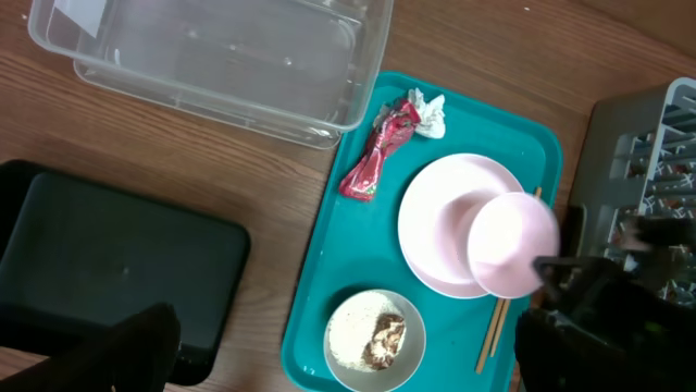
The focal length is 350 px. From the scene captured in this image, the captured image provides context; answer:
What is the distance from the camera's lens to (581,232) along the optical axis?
471 mm

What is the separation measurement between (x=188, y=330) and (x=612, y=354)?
442mm

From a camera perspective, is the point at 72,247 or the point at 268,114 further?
the point at 72,247

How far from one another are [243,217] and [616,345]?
0.400 m

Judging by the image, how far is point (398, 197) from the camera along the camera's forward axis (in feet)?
1.520

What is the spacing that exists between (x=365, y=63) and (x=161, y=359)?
0.376 metres

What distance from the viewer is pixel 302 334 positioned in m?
0.439

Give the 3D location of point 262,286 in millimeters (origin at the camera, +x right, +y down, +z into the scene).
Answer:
(-106, 110, 436)

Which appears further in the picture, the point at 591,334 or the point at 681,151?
the point at 681,151

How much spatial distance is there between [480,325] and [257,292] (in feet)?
0.980

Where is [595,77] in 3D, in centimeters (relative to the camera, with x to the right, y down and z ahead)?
(36.9, -17.9, 52.3)

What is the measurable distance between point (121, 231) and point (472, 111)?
0.467 meters

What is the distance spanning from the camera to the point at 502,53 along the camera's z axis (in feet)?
1.639

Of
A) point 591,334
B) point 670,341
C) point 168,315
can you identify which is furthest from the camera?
point 591,334

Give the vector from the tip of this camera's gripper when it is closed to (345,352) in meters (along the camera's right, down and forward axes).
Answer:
(-0.003, 0.154, 0.333)

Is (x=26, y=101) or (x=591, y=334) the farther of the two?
(x=26, y=101)

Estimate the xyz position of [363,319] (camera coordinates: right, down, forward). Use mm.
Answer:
(19, 150, 433)

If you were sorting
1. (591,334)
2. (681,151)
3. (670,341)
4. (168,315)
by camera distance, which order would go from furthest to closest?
(681,151) > (591,334) > (670,341) > (168,315)

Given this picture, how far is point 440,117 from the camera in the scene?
0.440m

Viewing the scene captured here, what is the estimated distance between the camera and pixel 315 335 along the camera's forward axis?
0.441 m

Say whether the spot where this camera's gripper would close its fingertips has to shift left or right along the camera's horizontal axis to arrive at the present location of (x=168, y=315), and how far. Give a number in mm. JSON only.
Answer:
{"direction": "left", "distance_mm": 45}

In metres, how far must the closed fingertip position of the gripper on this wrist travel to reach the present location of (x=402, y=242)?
0.358

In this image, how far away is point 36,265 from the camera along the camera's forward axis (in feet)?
1.294

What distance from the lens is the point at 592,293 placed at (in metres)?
0.315

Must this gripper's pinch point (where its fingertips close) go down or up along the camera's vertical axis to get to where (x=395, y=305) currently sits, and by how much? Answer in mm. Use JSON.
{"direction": "down", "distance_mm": 100}

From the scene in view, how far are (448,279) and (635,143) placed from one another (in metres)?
0.288

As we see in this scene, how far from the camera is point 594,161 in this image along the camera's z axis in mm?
487
